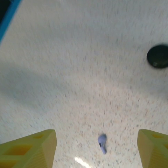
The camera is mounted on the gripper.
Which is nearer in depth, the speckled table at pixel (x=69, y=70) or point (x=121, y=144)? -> point (x=121, y=144)
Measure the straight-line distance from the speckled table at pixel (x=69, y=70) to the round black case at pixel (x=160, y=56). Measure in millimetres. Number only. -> 211
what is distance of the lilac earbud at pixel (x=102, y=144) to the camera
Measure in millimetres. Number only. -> 258
